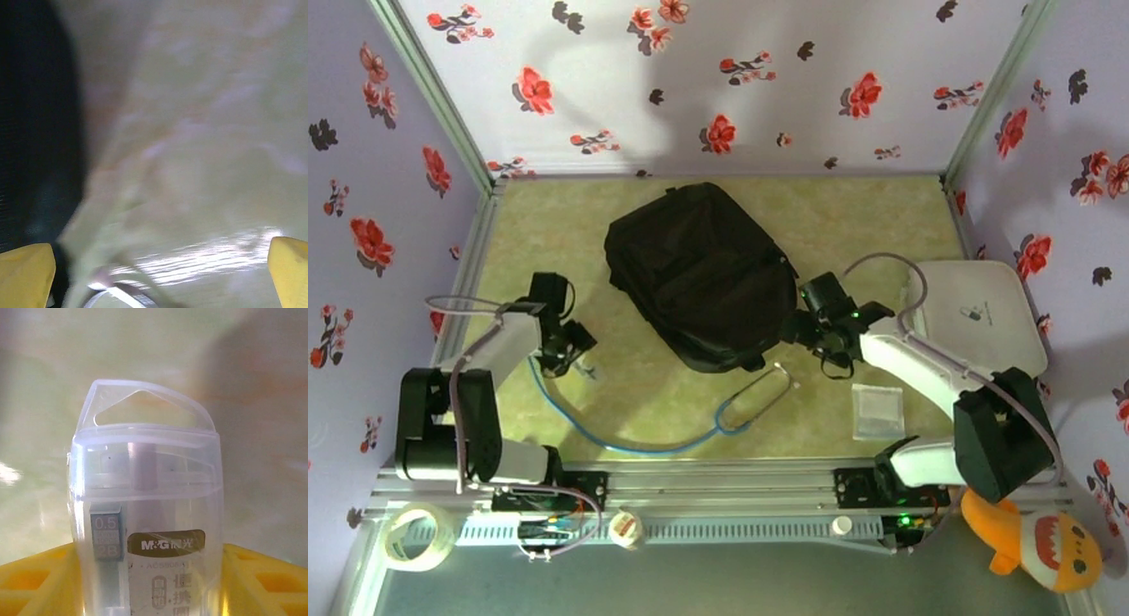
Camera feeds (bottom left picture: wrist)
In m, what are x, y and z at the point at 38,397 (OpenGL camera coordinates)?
(-0.039, 0.022, -0.085)

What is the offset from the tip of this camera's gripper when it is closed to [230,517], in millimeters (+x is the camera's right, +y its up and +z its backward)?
(36, 4, -20)

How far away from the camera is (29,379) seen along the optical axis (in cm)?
8.3

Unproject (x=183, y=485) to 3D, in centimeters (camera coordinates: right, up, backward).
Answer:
(0.8, -0.7, -7.2)

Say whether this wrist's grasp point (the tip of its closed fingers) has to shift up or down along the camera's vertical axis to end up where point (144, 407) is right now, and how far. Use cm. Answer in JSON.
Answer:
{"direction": "up", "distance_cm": 5.0}

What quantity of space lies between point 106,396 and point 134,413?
0.038ft

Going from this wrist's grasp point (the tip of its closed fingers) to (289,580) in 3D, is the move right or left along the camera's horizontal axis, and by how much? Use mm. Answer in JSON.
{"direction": "right", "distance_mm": 39}

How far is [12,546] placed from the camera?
0.328 feet

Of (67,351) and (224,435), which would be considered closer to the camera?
(67,351)

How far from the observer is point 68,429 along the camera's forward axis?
90mm

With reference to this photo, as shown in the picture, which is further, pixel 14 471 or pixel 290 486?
pixel 290 486

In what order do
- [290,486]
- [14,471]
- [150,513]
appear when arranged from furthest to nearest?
[290,486], [14,471], [150,513]

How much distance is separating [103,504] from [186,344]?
6.2cm

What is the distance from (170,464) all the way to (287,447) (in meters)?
0.066

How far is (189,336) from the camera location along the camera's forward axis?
88mm

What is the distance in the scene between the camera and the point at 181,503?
0.071 metres

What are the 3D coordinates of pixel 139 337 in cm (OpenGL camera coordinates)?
(-0.5, 4.2, -8.5)

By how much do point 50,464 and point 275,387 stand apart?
0.303 feet

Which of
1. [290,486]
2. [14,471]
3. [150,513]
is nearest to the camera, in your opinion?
[150,513]

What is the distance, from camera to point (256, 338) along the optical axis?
0.092m

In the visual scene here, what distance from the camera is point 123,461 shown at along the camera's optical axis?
7.1cm

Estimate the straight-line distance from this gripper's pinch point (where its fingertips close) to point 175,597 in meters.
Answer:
0.026

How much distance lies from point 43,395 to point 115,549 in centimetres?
5.6

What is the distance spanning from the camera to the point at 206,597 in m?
0.077

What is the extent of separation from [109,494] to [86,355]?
0.157 feet

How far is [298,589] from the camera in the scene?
0.219 ft

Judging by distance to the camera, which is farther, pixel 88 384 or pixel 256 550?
pixel 256 550
